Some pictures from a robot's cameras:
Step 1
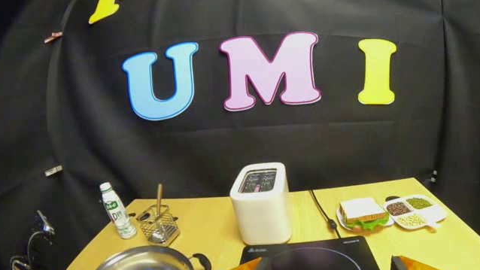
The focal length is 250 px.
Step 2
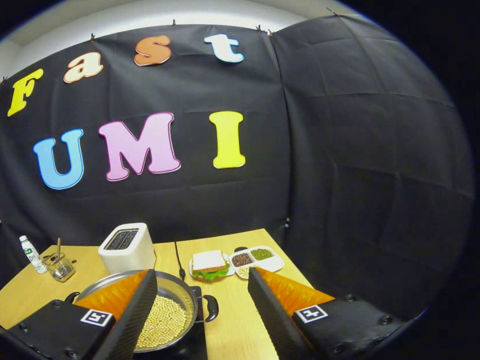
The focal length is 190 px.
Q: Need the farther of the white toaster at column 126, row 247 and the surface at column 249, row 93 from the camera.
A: The surface at column 249, row 93.
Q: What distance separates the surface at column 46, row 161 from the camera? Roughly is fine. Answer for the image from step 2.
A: Approx. 0.55 m.
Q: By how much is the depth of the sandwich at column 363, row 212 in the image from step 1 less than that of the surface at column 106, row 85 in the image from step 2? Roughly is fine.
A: 0.12 m.
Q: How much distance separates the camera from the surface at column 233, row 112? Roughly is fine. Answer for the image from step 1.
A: Approx. 0.94 m.
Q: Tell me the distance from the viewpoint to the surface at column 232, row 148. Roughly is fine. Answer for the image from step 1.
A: Approx. 0.97 m.
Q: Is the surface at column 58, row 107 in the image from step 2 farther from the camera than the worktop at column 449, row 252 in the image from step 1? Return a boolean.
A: True
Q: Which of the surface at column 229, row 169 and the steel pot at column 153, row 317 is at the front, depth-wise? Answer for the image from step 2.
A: The steel pot at column 153, row 317.
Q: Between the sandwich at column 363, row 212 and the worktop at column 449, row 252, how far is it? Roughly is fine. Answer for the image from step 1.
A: Approx. 0.25 m.
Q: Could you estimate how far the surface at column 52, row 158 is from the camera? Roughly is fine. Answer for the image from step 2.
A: Approx. 0.57 m.
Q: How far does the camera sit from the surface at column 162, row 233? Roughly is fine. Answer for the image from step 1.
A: Approx. 0.63 m.
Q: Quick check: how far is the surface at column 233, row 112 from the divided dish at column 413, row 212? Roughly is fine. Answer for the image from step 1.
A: Approx. 0.73 m.
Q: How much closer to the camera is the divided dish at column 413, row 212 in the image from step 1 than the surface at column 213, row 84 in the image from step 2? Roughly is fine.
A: 0.35 m.
